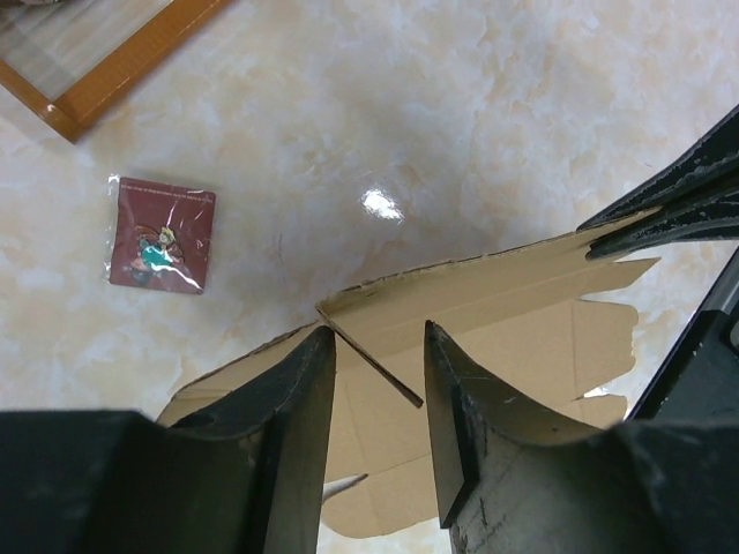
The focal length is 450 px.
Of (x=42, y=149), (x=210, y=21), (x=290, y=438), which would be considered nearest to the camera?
(x=290, y=438)

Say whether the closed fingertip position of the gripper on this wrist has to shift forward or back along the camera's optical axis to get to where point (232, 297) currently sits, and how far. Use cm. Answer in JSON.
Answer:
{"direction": "forward", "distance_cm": 16.3}

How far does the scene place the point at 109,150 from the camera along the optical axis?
0.972 ft

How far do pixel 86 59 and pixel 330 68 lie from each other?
0.533ft

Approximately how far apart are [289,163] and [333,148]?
34mm

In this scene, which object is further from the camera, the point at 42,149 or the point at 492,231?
the point at 492,231

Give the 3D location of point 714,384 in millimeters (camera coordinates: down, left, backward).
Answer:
(97, -305, -401)

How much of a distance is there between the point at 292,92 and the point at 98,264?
177mm

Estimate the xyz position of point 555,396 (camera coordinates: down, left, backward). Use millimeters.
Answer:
(95, -145, -361)

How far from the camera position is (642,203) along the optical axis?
5.34 inches

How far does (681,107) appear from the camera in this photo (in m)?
0.407

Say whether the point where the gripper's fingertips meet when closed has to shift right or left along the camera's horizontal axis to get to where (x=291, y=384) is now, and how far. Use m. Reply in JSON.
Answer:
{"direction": "left", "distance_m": 0.018}

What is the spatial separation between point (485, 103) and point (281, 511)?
0.356 m

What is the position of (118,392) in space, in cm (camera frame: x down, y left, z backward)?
(7.6, 16.9, -29.3)

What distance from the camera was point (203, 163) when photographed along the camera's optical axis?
310 mm

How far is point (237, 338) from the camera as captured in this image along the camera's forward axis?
12.27 inches

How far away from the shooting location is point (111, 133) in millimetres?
297

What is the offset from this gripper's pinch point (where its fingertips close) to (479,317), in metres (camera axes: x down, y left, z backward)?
(0.010, -0.076, -0.183)

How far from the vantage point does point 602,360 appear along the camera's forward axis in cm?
37.5

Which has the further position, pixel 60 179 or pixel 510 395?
pixel 60 179

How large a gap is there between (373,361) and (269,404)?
0.793 feet

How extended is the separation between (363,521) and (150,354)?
192mm

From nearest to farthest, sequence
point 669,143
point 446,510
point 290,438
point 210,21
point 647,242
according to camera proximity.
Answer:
point 290,438
point 446,510
point 647,242
point 210,21
point 669,143

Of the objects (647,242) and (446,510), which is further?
(647,242)

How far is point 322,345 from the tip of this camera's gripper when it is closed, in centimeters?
3.1

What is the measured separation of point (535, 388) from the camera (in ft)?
1.161

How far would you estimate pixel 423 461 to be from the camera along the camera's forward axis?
0.336m
